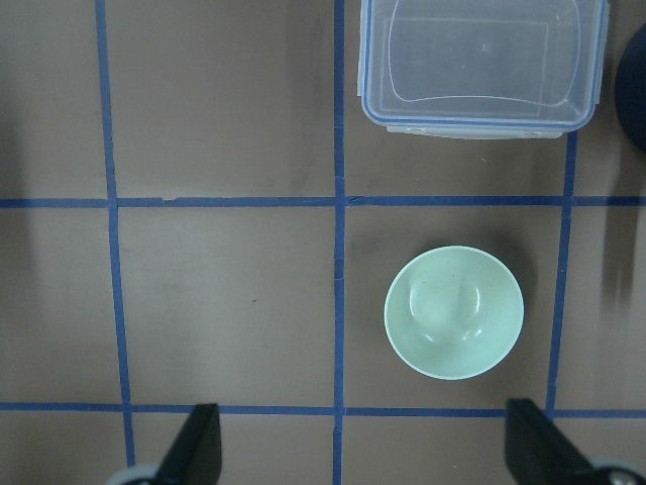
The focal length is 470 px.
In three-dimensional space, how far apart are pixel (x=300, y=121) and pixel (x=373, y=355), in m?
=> 0.267
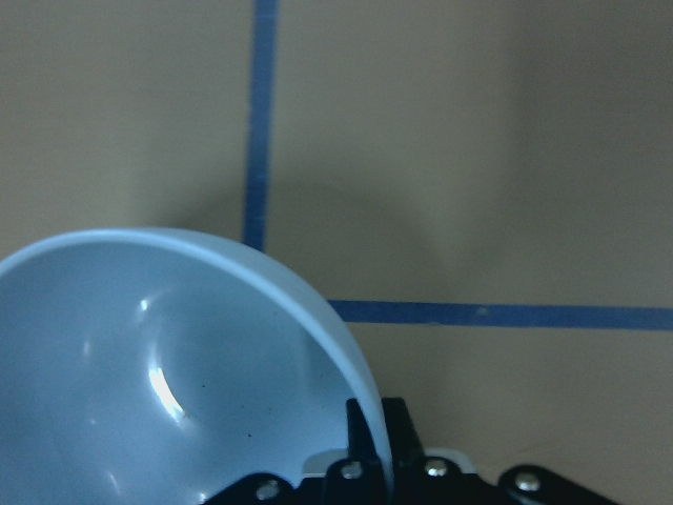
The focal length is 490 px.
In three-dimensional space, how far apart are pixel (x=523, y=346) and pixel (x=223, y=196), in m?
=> 0.145
